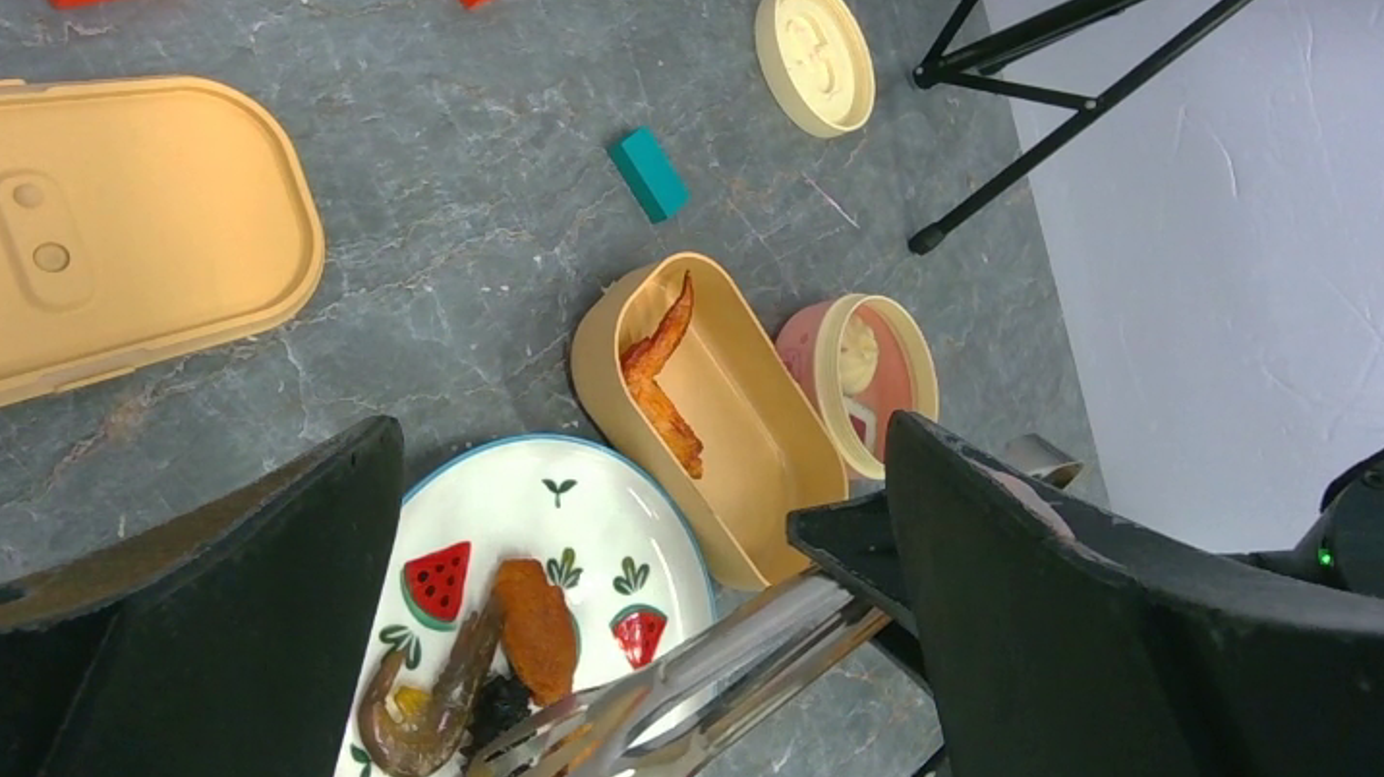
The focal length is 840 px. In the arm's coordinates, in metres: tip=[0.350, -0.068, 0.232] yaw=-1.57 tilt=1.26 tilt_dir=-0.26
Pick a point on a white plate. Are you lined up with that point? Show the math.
White plate: at (538, 495)
Going straight down, the gripper lands at: (269, 505)
Gap right in the image ≈ 0.116 m
Gap up in the image ≈ 0.010 m
Image right, in the arm's axes = (cos(yaw), sin(yaw)) = (cos(-1.57), sin(-1.57)) = (0.001, -1.000)
Image up, in the arm's axes = (-sin(yaw), cos(yaw)) = (1.000, 0.001)
Move = gap right × image right + gap up × image up = 0.116 × (0.001, -1.000) + 0.010 × (1.000, 0.001) = (0.010, -0.116) m
Target = tip + move = (0.350, -0.068) + (0.010, -0.116) = (0.360, -0.184) m
Length of the move = √(0.010² + (-0.116)²) = 0.116 m
Lined up (within 0.02 m)? 0.116 ≥ 0.02, so no
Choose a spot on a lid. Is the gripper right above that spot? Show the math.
Lid: at (72, 234)
Going straight down, the gripper lands at: (269, 505)
Gap right in the image ≈ -0.078 m
Gap up in the image ≈ 0.085 m
Image right, in the arm's axes = (cos(yaw), sin(yaw)) = (cos(-1.57), sin(-1.57)) = (0.001, -1.000)
Image up, in the arm's axes = (-sin(yaw), cos(yaw)) = (1.000, 0.001)
Move = gap right × image right + gap up × image up = -0.078 × (0.001, -1.000) + 0.085 × (1.000, 0.001) = (0.085, 0.078) m
Target = tip + move = (0.350, -0.068) + (0.085, 0.078) = (0.435, 0.010) m
Length of the move = √(0.085² + 0.078²) = 0.115 m
Lined up (within 0.02 m)? 0.115 ≥ 0.02, so no
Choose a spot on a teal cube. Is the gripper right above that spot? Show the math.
Teal cube: at (640, 159)
Going straight down, the gripper lands at: (269, 505)
Gap right in the image ≈ 0.169 m
Gap up in the image ≈ 0.195 m
Image right, in the arm's axes = (cos(yaw), sin(yaw)) = (cos(-1.57), sin(-1.57)) = (0.001, -1.000)
Image up, in the arm's axes = (-sin(yaw), cos(yaw)) = (1.000, 0.001)
Move = gap right × image right + gap up × image up = 0.169 × (0.001, -1.000) + 0.195 × (1.000, 0.001) = (0.195, -0.169) m
Target = tip + move = (0.350, -0.068) + (0.195, -0.169) = (0.545, -0.237) m
Length of the move = √(0.195² + (-0.169)²) = 0.258 m
Lined up (within 0.02 m)? 0.258 ≥ 0.02, so no
